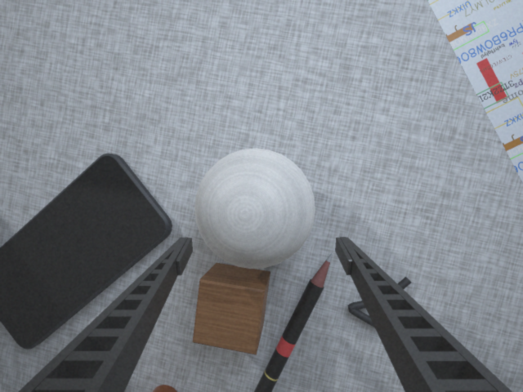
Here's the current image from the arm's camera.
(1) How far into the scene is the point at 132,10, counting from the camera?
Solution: 20.7 cm
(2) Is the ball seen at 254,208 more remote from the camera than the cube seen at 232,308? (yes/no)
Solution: No
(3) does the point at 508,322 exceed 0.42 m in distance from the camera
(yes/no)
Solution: No
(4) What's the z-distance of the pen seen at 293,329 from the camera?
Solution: 19.3 cm
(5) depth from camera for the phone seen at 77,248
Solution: 21.1 cm
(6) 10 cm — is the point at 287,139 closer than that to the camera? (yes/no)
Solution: No
